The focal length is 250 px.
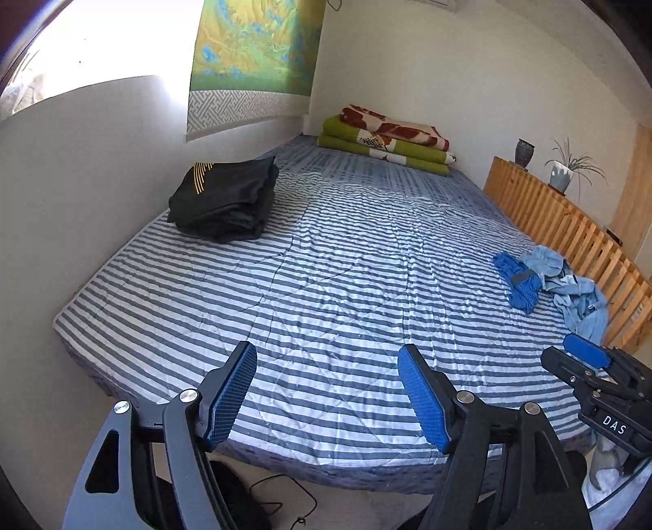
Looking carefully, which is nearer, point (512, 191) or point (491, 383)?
point (491, 383)

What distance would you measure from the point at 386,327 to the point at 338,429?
0.21 m

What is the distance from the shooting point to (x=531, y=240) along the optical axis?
0.91m

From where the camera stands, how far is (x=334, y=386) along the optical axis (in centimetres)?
35.0

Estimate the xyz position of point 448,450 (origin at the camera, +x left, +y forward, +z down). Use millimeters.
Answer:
(-40, 62, 57)

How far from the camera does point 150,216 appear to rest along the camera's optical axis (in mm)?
570

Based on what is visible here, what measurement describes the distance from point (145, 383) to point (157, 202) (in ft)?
1.74

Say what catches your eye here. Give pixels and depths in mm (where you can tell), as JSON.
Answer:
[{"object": "striped bed", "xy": [334, 294], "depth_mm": 500}, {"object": "wooden slatted rail", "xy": [571, 228]}, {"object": "blue striped garment", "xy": [518, 281], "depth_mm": 565}, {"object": "cable", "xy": [280, 504]}]

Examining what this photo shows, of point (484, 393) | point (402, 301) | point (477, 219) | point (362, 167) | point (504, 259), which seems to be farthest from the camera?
point (362, 167)

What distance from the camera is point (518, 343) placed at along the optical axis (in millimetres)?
438

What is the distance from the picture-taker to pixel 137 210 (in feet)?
1.66

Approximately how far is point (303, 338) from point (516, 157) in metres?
1.71

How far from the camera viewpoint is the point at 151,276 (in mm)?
458

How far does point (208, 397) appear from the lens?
0.246 feet

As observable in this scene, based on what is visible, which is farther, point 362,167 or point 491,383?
point 362,167

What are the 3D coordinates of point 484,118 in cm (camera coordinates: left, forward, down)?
(-131.1, 144.9, -133.4)

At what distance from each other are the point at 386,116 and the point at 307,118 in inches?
25.66

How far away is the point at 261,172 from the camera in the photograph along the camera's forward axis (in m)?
0.68
